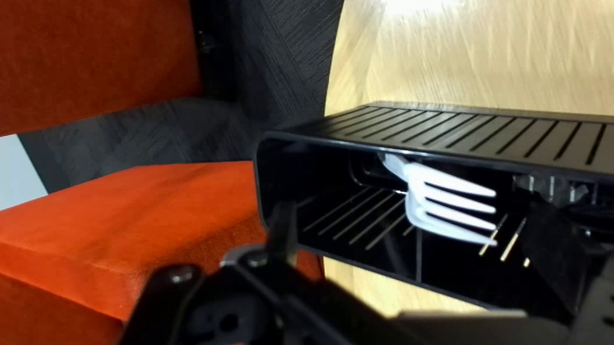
[INFO] further back: the fork seen at (418,191) or the spot at pixel (88,121): The spot at pixel (88,121).
[INFO] the spot at pixel (57,283) depth estimate: 64.5 cm.
[INFO] farthest of the spot at pixel (463,90) and the spot at pixel (236,3): The spot at pixel (236,3).
